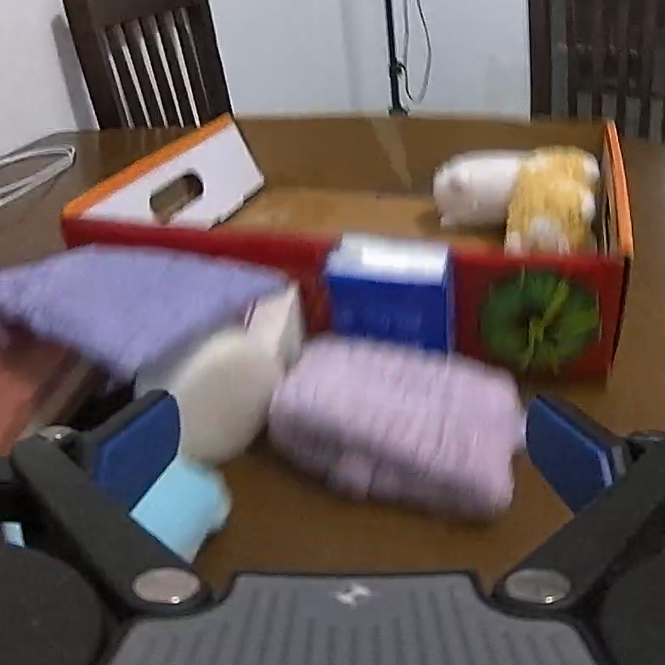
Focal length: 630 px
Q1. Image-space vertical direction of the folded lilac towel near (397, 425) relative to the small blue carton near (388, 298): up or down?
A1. Down

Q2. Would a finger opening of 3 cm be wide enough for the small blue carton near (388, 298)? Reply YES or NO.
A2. NO

